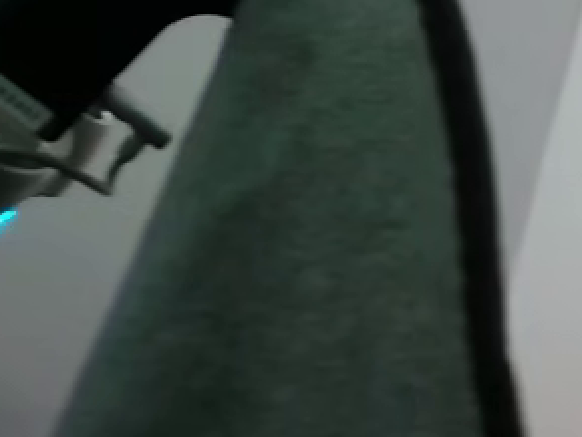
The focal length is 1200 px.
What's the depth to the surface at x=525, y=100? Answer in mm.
approx. 807 mm
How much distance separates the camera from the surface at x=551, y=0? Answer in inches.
approx. 31.9 in
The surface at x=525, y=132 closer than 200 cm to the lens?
yes
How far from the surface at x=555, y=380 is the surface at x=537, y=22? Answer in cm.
approx. 23.1 cm
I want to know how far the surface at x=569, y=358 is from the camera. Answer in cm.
approx. 75.6 cm
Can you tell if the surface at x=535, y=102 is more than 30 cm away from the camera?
yes
